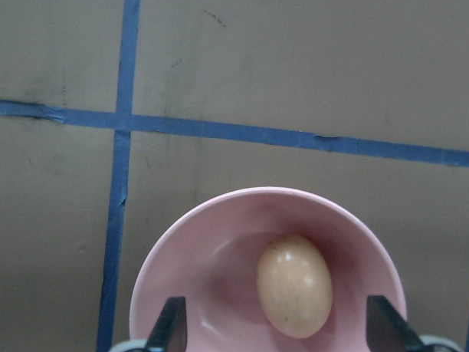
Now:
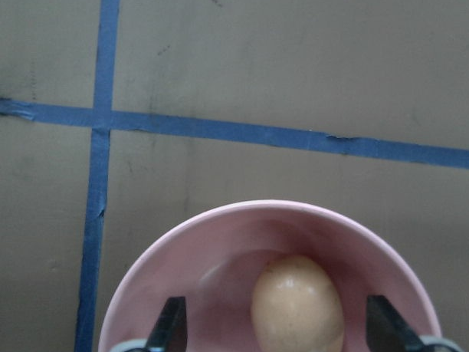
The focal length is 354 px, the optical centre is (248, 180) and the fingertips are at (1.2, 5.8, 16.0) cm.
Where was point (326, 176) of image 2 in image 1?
[314, 170]
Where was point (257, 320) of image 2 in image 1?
[261, 288]
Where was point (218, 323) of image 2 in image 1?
[225, 293]
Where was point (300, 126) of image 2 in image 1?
[292, 127]
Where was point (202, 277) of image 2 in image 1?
[211, 254]
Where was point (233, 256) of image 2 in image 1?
[237, 237]
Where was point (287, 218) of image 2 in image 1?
[284, 203]
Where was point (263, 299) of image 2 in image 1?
[267, 271]
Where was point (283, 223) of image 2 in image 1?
[281, 208]
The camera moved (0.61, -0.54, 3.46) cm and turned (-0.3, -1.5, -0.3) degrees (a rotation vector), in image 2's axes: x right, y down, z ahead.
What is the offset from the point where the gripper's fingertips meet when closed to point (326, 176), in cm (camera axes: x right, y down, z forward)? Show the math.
Match in image 1: (314, 170)
Lens distortion: small
Without the rotation = (314, 170) rotated by (0.3, 1.5, 0.3) degrees = (324, 168)
Disparity in y = 168 − 176 = -8 px, too small to triangulate
Depth by eye ≈ 18.8 cm
Right of the camera = (x − centre x) × depth ÷ focal length = (326 − 248) × 18.8 ÷ 354 = 4.1 cm
Down from the camera = (y − centre y) × depth ÷ focal length = (176 − 180) × 18.8 ÷ 354 = -0.2 cm
From the fingertips = (right, down, depth) − fingertips = (4.1, -0.2, 18.8) − (1.2, 5.8, 16.0) = (2.9, -6.0, 2.8) cm
Between the fingers? no
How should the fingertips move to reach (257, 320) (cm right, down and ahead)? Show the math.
Match in image 1: (261, 288)
Lens distortion: small
Without the rotation = (261, 288) rotated by (0.3, 1.5, 0.3) degrees = (270, 286)
Disparity in y = 286 − 320 = -34 px
Pixels from centre = 286 − 180 = 106 px
Depth = (focal length × move down − pixels from centre × move ahead) ÷ disparity = (354 × (-0.54) − 106 × 3.46) ÷ (-34) = (-191.16 − 366.76) ÷ (-34) = -557.92 ÷ (-34) = 16.4 cm
Right of the camera = (x − centre x) × depth ÷ focal length = (257 − 248) × 16.4 ÷ 354 = 0.4 cm
Down from the camera = (y − centre y) × depth ÷ focal length = (320 − 180) × 16.4 ÷ 354 = 6.5 cm
From the fingertips = (right, down, depth) − fingertips = (0.4, 6.5, 16.4) − (1.2, 5.8, 16.0) = (-0.8, 0.7, 0.4) cm
Between the fingers? yes
